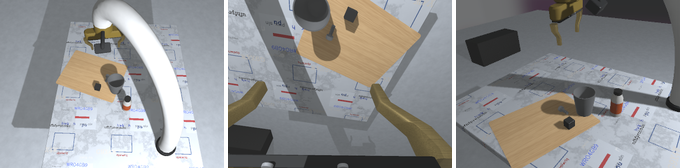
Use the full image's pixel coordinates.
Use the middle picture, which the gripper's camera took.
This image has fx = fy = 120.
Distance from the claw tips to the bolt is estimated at 0.292 metres.
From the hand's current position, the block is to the right.
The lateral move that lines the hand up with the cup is 0.045 metres to the left.
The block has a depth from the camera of 0.327 metres.
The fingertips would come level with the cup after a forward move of 0.304 metres.
